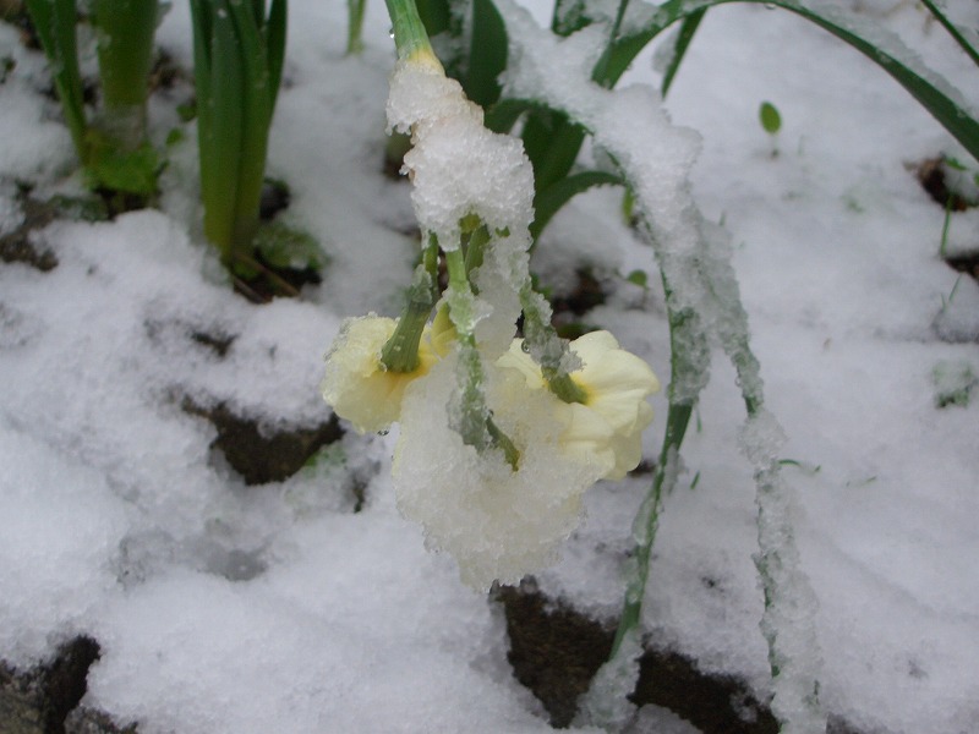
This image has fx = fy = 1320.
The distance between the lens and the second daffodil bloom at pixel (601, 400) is 34.1 cm.
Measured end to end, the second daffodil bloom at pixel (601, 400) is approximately 4.4 cm.
